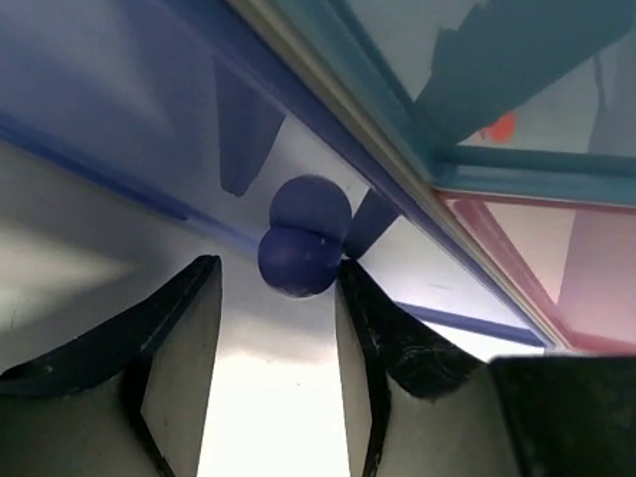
<question>Is it the surface at <302, 414> or the surface at <407, 272> that's farther from the camera?</question>
<answer>the surface at <302, 414></answer>
<question>Order the surface at <537, 229> and the surface at <361, 352> by distance to the camera: which is closest?</question>
<answer>the surface at <361, 352></answer>
<question>Depth to the surface at <592, 280>, please. A rough figure will do.</question>
<answer>0.13 m</answer>
<question>Could you tell me how far apart the surface at <592, 280> and the surface at <534, 128> really are? A rough figure will do.</question>
<answer>0.06 m</answer>
<question>The surface at <534, 128> is it farther from camera than the surface at <233, 239>? (Y/N)</question>
<answer>N</answer>
<question>Give me the direct distance from the surface at <233, 239> to the surface at <407, 272>. A rough figure will do.</question>
<answer>0.05 m</answer>
<question>Can you estimate how far the surface at <302, 414> is from the surface at <537, 229>? A rough figure will do.</question>
<answer>0.14 m</answer>
